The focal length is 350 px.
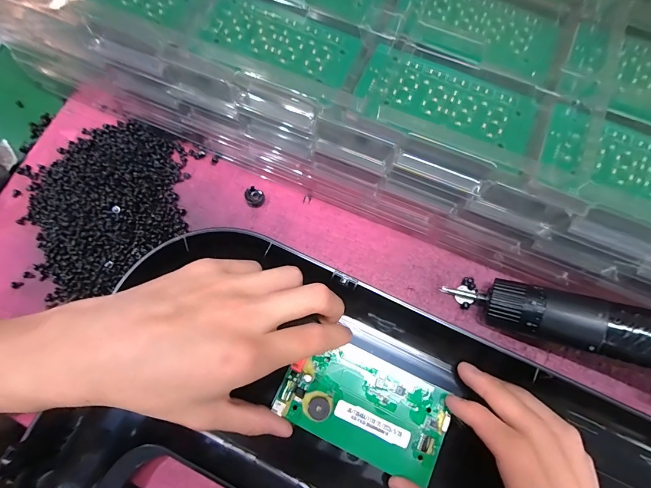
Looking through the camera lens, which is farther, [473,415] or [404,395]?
[404,395]

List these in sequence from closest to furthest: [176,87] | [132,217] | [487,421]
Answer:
1. [487,421]
2. [176,87]
3. [132,217]

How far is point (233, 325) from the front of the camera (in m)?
0.177

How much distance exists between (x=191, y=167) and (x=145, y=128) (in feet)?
0.158

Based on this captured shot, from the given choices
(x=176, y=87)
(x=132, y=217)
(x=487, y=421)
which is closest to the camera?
(x=487, y=421)

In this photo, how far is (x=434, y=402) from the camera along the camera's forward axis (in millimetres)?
226

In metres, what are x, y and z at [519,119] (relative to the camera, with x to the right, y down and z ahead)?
(0.118, -0.075, 0.218)

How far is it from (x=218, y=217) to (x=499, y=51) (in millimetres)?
225

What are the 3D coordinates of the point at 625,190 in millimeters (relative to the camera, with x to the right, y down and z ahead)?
(172, -31, 206)

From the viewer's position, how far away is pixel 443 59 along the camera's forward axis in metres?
0.230

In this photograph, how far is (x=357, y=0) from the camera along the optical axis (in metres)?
0.243

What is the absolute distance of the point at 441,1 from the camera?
0.245 m

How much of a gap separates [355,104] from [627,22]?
195 mm

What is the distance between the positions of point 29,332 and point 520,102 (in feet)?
1.019

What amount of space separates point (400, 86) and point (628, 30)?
0.160 m

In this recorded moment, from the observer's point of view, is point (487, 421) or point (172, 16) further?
point (172, 16)

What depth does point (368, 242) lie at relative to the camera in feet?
0.873

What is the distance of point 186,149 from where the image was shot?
28.2 centimetres

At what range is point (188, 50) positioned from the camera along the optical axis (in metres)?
0.224

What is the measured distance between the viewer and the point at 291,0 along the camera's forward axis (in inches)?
9.42

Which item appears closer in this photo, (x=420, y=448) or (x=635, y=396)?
(x=420, y=448)

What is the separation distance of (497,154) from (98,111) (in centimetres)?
31.1

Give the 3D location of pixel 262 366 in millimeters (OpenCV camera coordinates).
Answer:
(-34, 65, 181)
